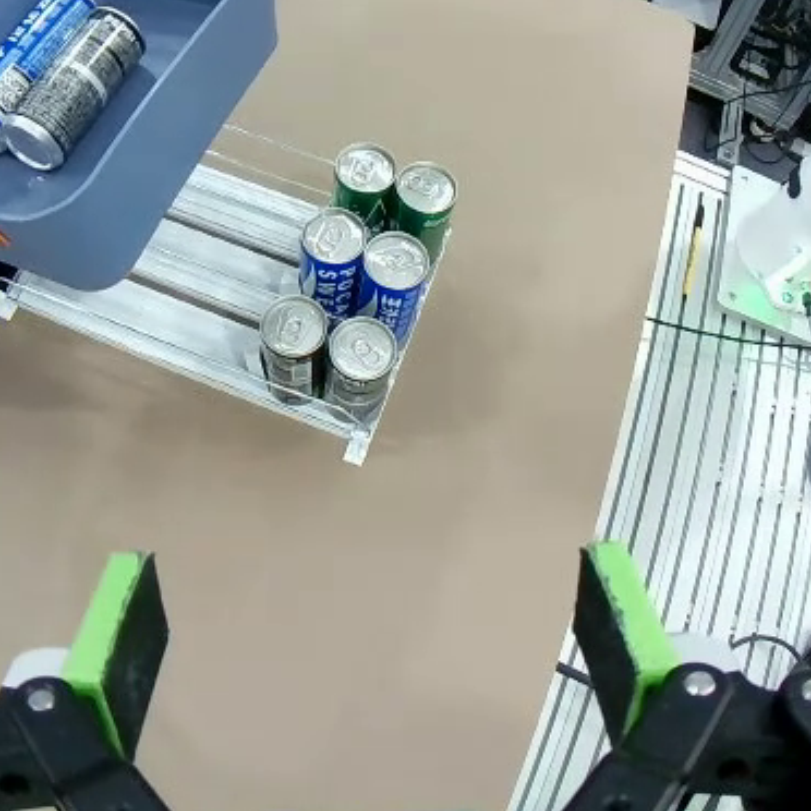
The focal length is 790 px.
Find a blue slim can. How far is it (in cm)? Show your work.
Position in the image: (395, 258)
Opposite edges: (362, 278), (421, 293)
Apparent span = √((421 − 362)² + (293 − 278)²) = 61 px
Physical span ≈ 4.8 cm
Depth = focal length × physical span ÷ apparent span = 790 × 4.8 ÷ 61 = 62.2 cm
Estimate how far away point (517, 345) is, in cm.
74.2
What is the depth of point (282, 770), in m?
0.555
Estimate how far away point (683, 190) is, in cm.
102.7
